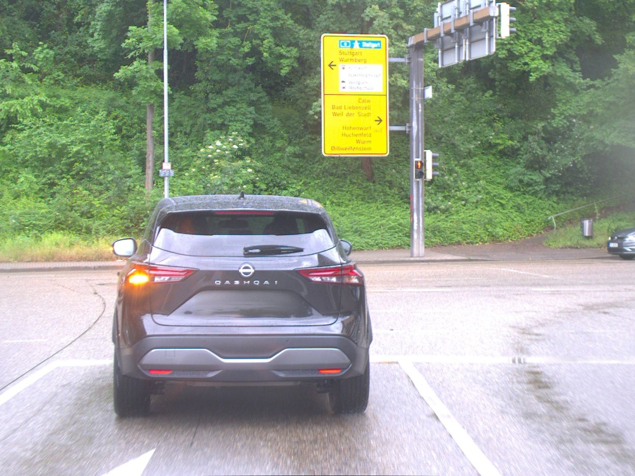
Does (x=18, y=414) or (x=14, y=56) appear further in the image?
(x=14, y=56)

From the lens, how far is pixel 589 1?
5598 cm

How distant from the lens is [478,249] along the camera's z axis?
144ft

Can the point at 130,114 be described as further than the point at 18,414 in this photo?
Yes

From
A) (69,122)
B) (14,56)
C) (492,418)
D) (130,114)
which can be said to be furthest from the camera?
(14,56)

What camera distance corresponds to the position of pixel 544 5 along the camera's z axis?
46.7m

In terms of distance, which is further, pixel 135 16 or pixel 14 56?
pixel 14 56

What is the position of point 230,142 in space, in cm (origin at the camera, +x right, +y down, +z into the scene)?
(-285, -311, 4474)

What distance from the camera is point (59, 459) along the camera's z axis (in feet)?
28.0

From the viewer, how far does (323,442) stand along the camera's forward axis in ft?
29.6

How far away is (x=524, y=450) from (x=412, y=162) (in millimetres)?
39220

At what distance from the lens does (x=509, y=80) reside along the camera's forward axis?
50.7 meters

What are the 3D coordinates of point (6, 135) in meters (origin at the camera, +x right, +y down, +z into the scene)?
(-10.16, -3.34, 44.36)

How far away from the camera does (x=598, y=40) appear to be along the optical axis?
51.0m

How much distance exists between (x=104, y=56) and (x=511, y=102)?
16146mm

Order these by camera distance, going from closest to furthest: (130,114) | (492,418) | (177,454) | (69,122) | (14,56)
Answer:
(177,454), (492,418), (69,122), (130,114), (14,56)

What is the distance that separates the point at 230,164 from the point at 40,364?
100.0ft

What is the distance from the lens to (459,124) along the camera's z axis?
48.4 metres

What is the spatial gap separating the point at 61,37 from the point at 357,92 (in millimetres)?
20756

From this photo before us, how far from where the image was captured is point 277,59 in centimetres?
5406

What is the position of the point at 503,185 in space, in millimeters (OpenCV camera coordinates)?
(6542, -1854, 47977)

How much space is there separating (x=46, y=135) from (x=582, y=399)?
114ft

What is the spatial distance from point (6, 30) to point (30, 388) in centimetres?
4153
